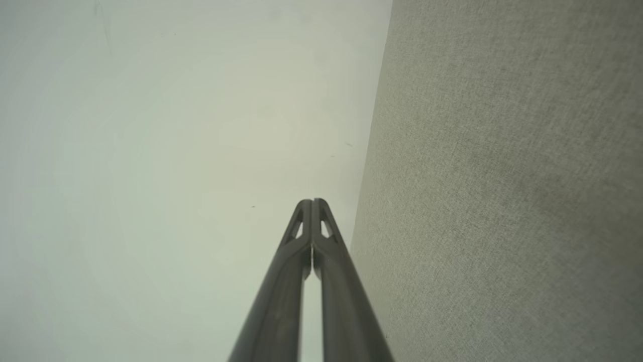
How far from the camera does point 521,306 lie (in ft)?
0.455

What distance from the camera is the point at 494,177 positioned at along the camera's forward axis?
0.513 ft

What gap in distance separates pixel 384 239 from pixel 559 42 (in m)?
0.244

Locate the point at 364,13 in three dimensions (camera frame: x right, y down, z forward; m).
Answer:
(0.078, -0.338, 0.440)

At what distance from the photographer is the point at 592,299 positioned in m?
0.106

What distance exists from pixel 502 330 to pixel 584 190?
96 millimetres

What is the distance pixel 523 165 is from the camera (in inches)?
5.42

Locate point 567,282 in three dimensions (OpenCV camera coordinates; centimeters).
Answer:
(12.2, 4.1, 11.6)

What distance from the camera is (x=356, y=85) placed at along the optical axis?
1.614 ft

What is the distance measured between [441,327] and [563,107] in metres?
0.177

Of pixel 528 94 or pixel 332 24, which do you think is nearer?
pixel 528 94

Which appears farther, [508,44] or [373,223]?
[373,223]

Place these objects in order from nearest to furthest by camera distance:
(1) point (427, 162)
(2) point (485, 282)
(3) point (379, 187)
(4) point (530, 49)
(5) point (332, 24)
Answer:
(4) point (530, 49), (2) point (485, 282), (1) point (427, 162), (3) point (379, 187), (5) point (332, 24)

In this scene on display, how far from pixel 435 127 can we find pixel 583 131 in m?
0.114

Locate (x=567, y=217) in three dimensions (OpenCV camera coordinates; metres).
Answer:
(0.121, 0.009, 0.116)

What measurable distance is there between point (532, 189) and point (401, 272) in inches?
6.55

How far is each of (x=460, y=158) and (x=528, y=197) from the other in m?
0.059

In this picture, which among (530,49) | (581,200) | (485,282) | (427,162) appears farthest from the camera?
(427,162)

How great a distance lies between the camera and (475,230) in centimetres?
17.0

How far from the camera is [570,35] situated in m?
0.112

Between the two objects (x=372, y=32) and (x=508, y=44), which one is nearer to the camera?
(x=508, y=44)

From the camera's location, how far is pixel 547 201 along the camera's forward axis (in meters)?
0.125

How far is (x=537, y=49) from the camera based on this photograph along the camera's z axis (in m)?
0.129
